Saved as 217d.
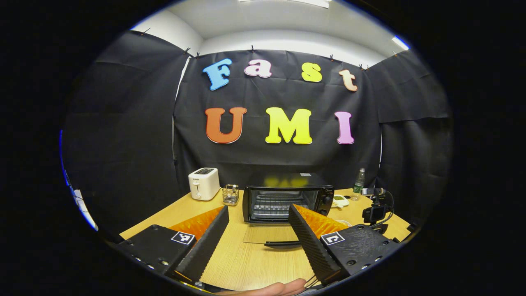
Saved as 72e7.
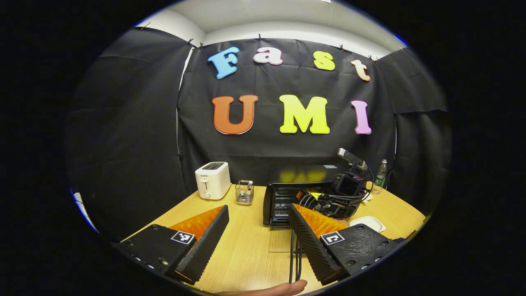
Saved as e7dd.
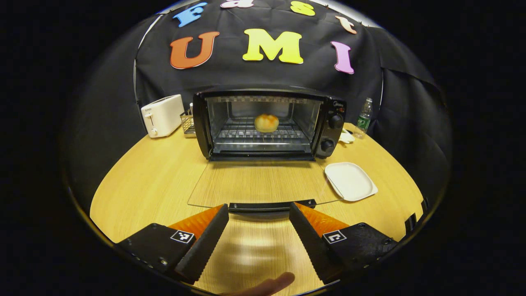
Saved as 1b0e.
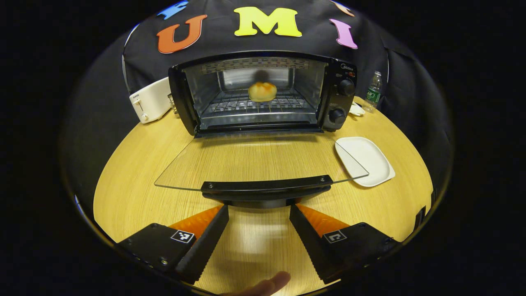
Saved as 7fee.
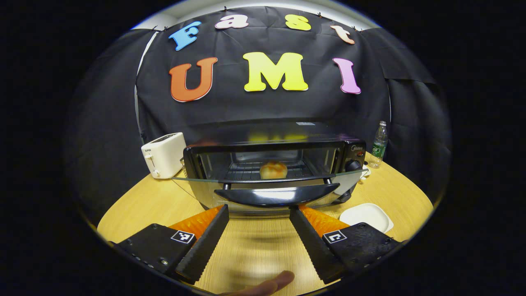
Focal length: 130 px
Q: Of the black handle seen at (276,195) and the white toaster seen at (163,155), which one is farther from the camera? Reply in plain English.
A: The white toaster, by depth.
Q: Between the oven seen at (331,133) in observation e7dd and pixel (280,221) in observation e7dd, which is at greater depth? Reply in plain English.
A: Looks like the oven seen at (331,133) in observation e7dd.
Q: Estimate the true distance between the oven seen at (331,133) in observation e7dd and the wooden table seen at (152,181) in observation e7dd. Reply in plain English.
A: About 45.5 centimetres.
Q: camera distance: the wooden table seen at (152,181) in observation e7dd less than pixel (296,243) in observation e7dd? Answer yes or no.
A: no
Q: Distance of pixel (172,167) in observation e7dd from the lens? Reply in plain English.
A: The depth is 28.9 centimetres.
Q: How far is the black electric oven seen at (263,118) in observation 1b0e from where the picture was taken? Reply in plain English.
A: It's 25.9 centimetres away.
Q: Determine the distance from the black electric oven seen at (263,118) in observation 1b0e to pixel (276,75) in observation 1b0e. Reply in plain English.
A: Roughly 21.0 centimetres in a straight line.
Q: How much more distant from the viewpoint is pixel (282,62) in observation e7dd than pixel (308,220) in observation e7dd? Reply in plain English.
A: The gap is 42.1 centimetres.
